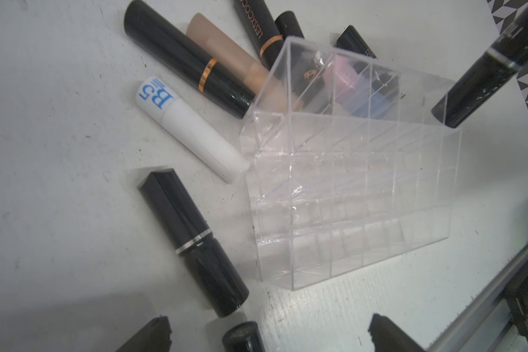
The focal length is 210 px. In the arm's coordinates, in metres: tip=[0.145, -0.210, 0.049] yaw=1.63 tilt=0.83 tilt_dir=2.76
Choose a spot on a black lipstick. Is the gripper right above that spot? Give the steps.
Black lipstick: pixel (194, 240)
Spot straight below the gripper: (240, 309)
Error right in the image: about -0.028 m
Error up in the image: about 0.035 m
Image right, in the arm's axes = (cos(yaw), sin(yaw)) = (cos(1.63), sin(1.63)) = (-0.059, 0.998)
Image up, in the arm's axes = (-sin(yaw), cos(yaw)) = (-0.998, -0.059)
Move = error right * image right + error up * image up = -0.028 * (-0.059, 0.998) + 0.035 * (-0.998, -0.059) = (-0.033, -0.030) m
New position = tip + move = (0.145, -0.210) + (-0.033, -0.030) = (0.112, -0.240) m
Distance to move = sqrt((-0.033)^2 + (-0.030)^2) = 0.045 m
Lined up (within 0.02 m)? 0.045 >= 0.02, so no
